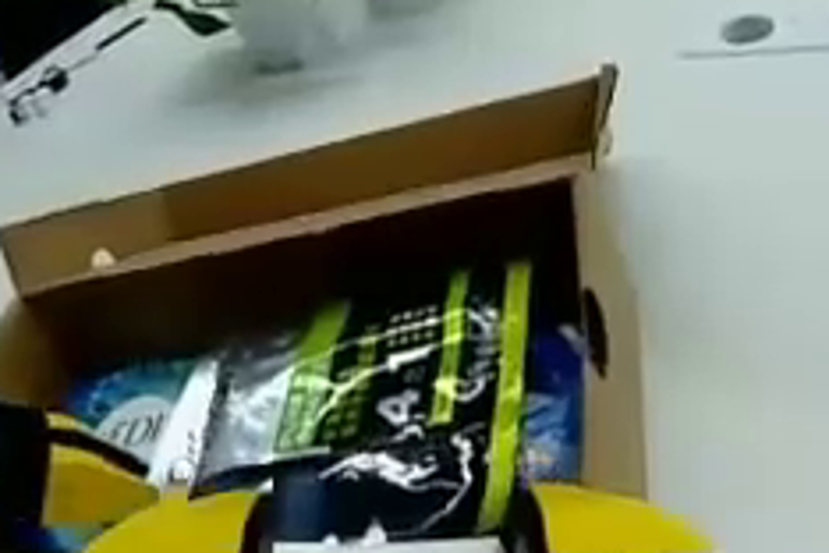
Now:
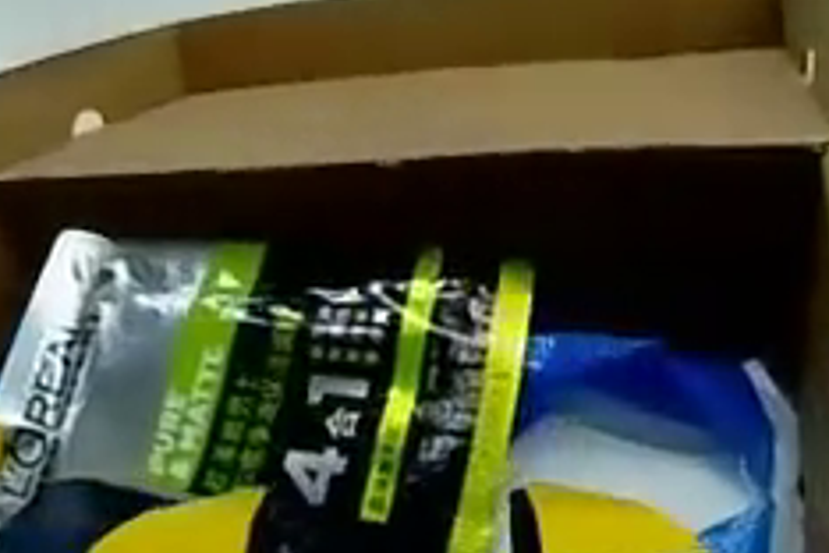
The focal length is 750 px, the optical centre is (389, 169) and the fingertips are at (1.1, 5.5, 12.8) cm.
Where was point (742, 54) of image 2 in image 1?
[568, 158]
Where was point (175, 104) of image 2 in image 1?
[163, 247]
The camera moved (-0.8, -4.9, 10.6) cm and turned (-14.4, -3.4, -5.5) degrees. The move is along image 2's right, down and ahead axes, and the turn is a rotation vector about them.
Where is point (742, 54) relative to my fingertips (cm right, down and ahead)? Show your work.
Same point in image 1: (568, 158)
Lens distortion: too large to triangulate
Depth by eye ≈ 25.8 cm
Right of the camera ≈ 13.3 cm
Down from the camera ≈ -4.3 cm
Offset = (right, down, depth) - fingertips = (13.3, -4.3, 25.8) - (1.1, 5.5, 12.8) = (12.2, -9.8, 13.0) cm
If I closed now, would that point be between the fingertips? no
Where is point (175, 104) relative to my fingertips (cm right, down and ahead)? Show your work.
Same point in image 1: (163, 247)
Lens distortion: small
With the camera's turn undone = (163, 247) rotated by (14.4, 3.4, 5.5) degrees = (212, 38)
Parallax in y = 38 - 104 = -66 px
Pixels from centre = 38 - 169 = -131 px
Depth = (focal length × move down - pixels from centre × move ahead) / parallax = (750 × (-4.9) - (-131) × 10.6) / (-66) = (-3675 - (-1388.6)) / (-66) = -2286.4 / (-66) = 34.6 cm
Right of the camera ≈ -10.2 cm
Down from the camera ≈ -3.1 cm
Offset = (right, down, depth) - fingertips = (-10.2, -3.1, 34.6) - (1.1, 5.5, 12.8) = (-11.3, -8.6, 21.8) cm
If I closed now, would that point be between the fingertips? no
